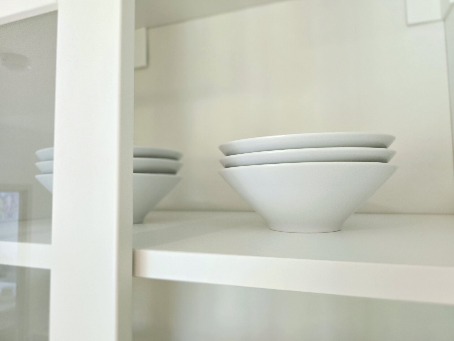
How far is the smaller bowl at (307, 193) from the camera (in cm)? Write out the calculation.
Edge pixels: (221, 174), (395, 169)
Actual size: about 17.9 cm
Apparent size = sqrt((395 - 221)^2 + (174 - 169)^2) = 174 px
Focal length: about 300 px
Distance = focal length * actual size / apparent size = 300 * 17.9 / 174 = 30.9 cm
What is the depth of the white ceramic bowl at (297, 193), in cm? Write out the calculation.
Edge pixels: (220, 172), (394, 172)
Actual size: about 17.8 cm
Apparent size = 394 - 220 = 174 px
Distance = focal length * actual size / apparent size = 300 * 17.8 / 174 = 30.7 cm
